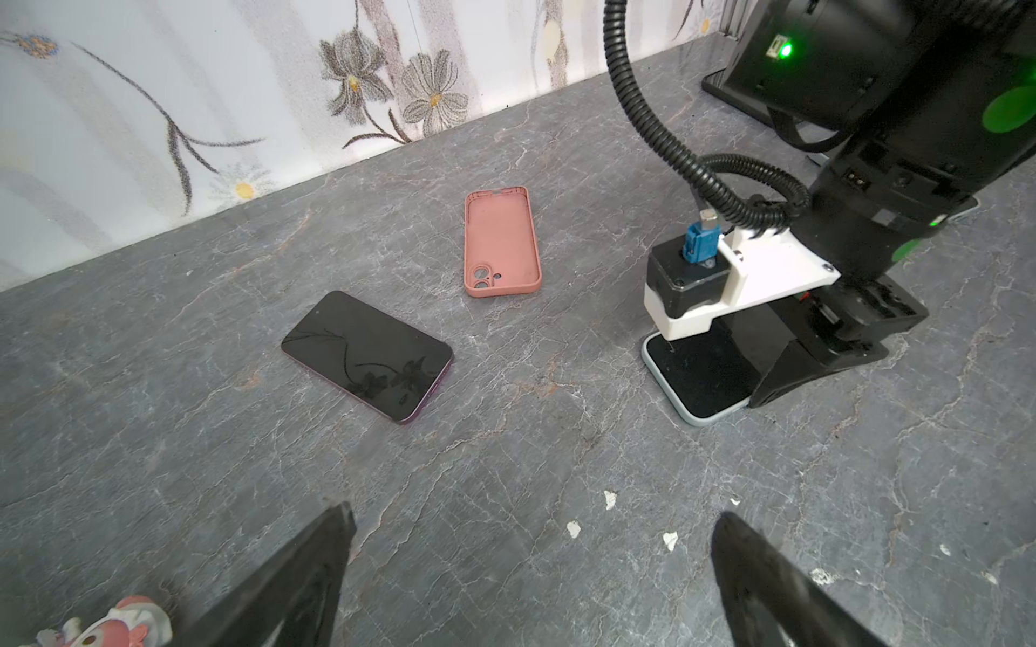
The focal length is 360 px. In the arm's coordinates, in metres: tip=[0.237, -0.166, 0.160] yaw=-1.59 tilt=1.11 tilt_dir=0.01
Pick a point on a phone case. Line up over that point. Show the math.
Phone case: pixel (502, 250)
Where the gripper would land: (543, 576)
Gap right in the picture ≈ -0.034 m
Gap up in the picture ≈ 0.264 m
Picture right, in the arm's axes = (cos(yaw), sin(yaw)) = (cos(-1.59), sin(-1.59)) = (-0.019, -1.000)
Picture up, in the arm's axes = (-sin(yaw), cos(yaw)) = (1.000, -0.019)
Move = gap right × picture right + gap up × picture up = -0.034 × (-0.019, -1.000) + 0.264 × (1.000, -0.019) = (0.265, 0.029) m
Target = tip + move = (0.237, -0.166) + (0.265, 0.029) = (0.502, -0.137) m
Distance to move = √(0.265² + 0.029²) = 0.267 m
Lined up to begin with (within 0.02 m)? 0.267 ≥ 0.02, so no
